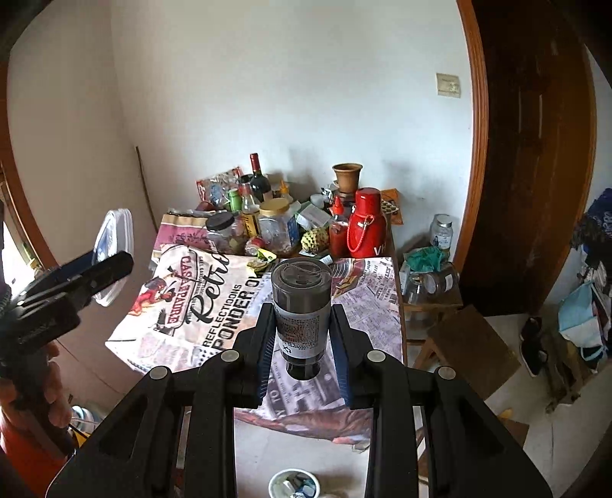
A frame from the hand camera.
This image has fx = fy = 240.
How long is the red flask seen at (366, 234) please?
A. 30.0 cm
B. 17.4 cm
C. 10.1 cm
B

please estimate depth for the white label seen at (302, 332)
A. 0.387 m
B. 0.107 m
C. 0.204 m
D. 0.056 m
B

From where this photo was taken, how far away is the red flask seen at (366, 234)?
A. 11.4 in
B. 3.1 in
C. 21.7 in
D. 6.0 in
C

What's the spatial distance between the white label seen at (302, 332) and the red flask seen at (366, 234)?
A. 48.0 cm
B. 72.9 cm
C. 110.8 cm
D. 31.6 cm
A

